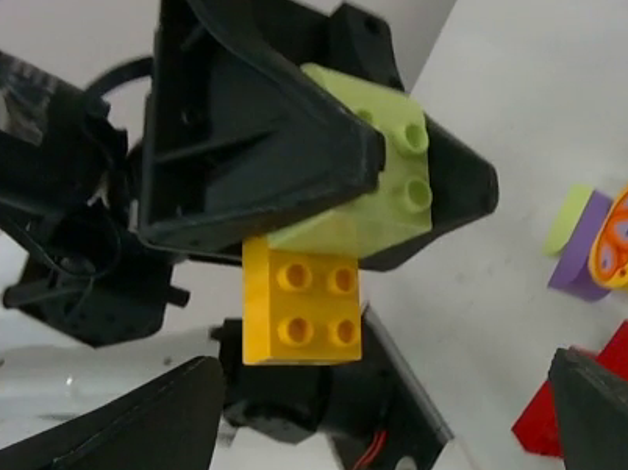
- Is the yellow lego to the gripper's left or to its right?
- left
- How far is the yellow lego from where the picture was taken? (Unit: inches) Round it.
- 7 in
